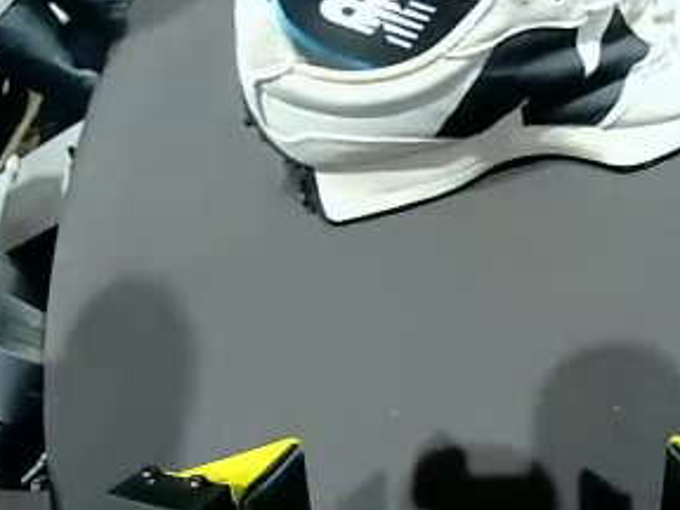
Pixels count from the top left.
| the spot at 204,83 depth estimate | 36.4 centimeters |
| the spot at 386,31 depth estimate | 19.0 centimeters |
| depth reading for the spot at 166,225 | 31.5 centimeters |
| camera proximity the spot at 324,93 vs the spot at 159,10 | the spot at 324,93 |
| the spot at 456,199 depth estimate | 24.9 centimeters |
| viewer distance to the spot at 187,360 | 26.9 centimeters |
